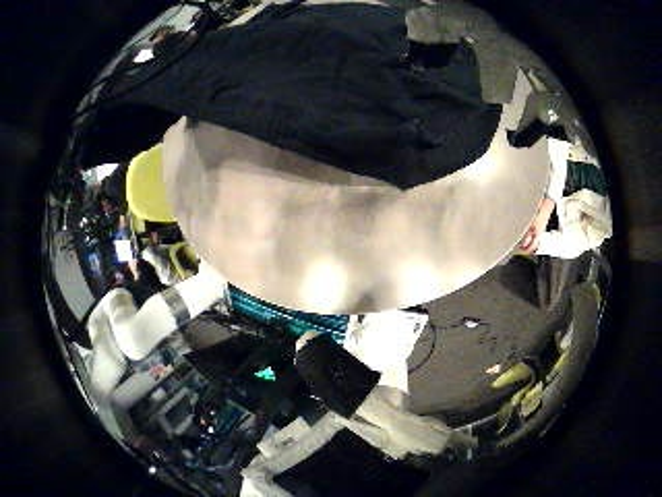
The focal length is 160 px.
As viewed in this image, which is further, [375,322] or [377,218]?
[375,322]

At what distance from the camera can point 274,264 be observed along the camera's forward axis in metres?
0.227

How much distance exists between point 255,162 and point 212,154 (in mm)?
118

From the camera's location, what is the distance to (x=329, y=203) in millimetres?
179

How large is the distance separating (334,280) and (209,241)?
10.20 inches

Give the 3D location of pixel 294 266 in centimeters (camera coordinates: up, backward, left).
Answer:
(-3.0, -21.6, 4.4)

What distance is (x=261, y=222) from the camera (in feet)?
0.709

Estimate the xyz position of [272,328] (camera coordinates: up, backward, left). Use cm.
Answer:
(-20.7, -34.7, 13.4)

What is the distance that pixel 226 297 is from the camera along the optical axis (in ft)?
1.234

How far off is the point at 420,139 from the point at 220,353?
57.1 centimetres

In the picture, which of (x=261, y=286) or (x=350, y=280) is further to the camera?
(x=261, y=286)

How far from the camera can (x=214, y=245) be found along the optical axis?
0.266m

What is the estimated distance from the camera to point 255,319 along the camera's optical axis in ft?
1.244

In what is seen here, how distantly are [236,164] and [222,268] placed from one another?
19.7 centimetres

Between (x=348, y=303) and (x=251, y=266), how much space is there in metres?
0.167

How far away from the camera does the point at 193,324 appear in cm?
196.9

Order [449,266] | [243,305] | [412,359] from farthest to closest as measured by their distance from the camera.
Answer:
1. [412,359]
2. [243,305]
3. [449,266]

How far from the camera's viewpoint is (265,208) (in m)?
0.208

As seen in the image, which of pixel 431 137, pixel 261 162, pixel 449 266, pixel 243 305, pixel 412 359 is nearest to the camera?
pixel 431 137

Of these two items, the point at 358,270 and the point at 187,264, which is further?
the point at 187,264

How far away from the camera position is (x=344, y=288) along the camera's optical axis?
0.200 m

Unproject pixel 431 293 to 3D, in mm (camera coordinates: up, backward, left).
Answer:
(-59, -164, -129)

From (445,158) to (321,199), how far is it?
0.144 metres
